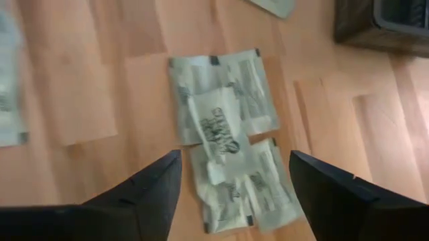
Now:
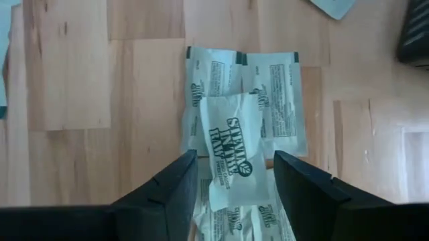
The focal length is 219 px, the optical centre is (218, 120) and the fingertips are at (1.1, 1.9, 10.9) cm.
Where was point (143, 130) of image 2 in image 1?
[145, 131]
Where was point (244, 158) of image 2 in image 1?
[231, 139]
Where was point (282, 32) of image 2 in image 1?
[243, 34]
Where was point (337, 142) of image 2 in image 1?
[302, 114]
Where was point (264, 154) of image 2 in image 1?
[246, 133]
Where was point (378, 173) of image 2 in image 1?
[337, 130]
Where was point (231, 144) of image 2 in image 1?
[219, 129]
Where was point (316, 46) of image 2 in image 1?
[271, 41]
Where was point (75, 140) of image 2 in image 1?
[90, 149]
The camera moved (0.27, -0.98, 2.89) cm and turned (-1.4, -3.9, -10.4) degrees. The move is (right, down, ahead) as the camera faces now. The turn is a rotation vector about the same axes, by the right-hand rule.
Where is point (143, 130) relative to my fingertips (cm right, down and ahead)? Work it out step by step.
Match in image 1: (145, 131)
Lens distortion: small
Without the rotation = (145, 131) rotated by (1.4, 3.9, 10.4) degrees = (161, 114)
Shift in x = 161 - 143 = 18 px
Pixels from centre = 161 - 218 = -57 px
Depth = (focal length × move right - pixels from centre × move ahead) / shift = (219 × 0.27 - (-57) × 2.89) / 18 = (59.13 - (-164.73)) / 18 = 223.86 / 18 = 12.4 cm
Right of the camera = (x - centre x) × depth / focal length = (143 - 218) × 12.4 / 219 = -4.2 cm
Down from the camera = (y - centre y) × depth / focal length = (130 - 120) × 12.4 / 219 = 0.6 cm
From the fingertips = (right, down, depth) - fingertips = (-4.2, 0.6, 12.4) - (1.1, 1.9, 10.9) = (-5.3, -1.3, 1.5) cm
Between the fingers? no
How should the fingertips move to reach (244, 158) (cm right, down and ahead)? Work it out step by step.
Match in image 1: (231, 139)
Lens distortion: small
Without the rotation = (231, 139) rotated by (1.4, 3.9, 10.4) degrees = (243, 137)
Shift in y = 137 - 158 = -21 px
Pixels from centre = 137 - 120 = 17 px
Depth = (focal length × move down - pixels from centre × move ahead) / shift = (219 × (-0.98) - 17 × 2.89) / (-21) = (-214.62 - 49.13) / (-21) = -263.75 / (-21) = 12.6 cm
Right of the camera = (x - centre x) × depth / focal length = (244 - 218) × 12.6 / 219 = 1.5 cm
Down from the camera = (y - centre y) × depth / focal length = (158 - 120) × 12.6 / 219 = 2.2 cm
From the fingertips = (right, down, depth) - fingertips = (1.5, 2.2, 12.6) - (1.1, 1.9, 10.9) = (0.4, 0.3, 1.7) cm
Between the fingers? maybe
